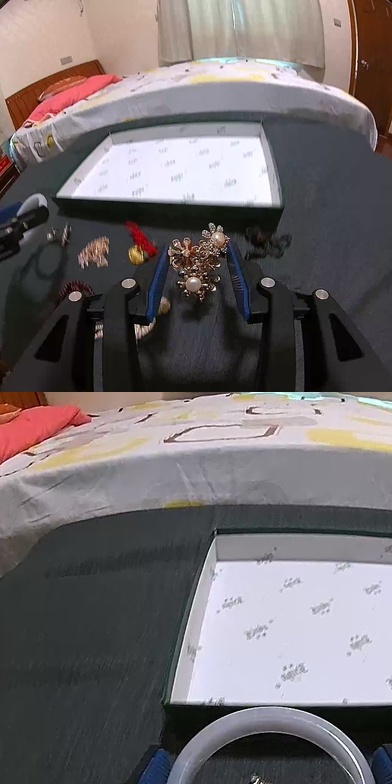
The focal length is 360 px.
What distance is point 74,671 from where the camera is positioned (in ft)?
0.86

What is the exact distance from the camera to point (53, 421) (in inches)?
51.87

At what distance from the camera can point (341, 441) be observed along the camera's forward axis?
0.53 metres

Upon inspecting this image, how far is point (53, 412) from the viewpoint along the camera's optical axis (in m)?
1.36

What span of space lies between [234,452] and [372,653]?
0.41 m

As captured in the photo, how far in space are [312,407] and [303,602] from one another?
1088 mm

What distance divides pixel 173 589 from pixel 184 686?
13.2 centimetres

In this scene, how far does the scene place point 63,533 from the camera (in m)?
0.55

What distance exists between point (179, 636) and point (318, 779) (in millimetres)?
123

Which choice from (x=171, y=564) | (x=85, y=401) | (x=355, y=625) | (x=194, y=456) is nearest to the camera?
(x=355, y=625)

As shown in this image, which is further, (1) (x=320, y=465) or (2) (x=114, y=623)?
(1) (x=320, y=465)

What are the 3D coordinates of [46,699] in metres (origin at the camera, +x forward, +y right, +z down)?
(0.242, -0.113, 0.074)

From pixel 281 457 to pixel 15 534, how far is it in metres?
0.50

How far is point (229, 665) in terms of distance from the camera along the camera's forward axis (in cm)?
24.2

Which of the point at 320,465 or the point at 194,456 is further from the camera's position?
the point at 194,456

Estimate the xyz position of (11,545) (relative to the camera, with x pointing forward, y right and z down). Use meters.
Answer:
(0.667, -0.375, -0.100)

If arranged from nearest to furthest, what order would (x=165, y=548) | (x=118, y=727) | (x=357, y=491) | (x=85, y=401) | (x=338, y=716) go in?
1. (x=338, y=716)
2. (x=118, y=727)
3. (x=165, y=548)
4. (x=357, y=491)
5. (x=85, y=401)

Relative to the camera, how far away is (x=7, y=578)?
1.415 ft

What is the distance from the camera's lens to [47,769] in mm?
193

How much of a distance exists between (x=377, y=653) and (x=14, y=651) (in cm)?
29.9

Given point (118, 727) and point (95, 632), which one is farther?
point (95, 632)

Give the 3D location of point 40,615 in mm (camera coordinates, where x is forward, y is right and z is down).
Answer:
(334, -153, 20)

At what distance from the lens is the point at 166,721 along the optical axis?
0.693ft
